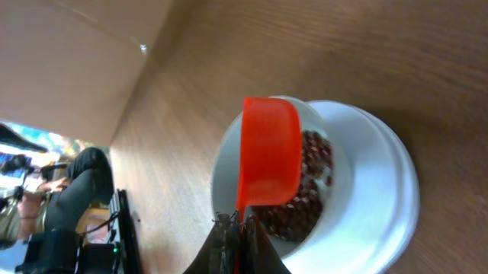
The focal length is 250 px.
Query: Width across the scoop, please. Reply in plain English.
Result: The scoop measures 25 mm across.
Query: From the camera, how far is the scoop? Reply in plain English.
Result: Judging by eye, the scoop is 100 mm from the camera.
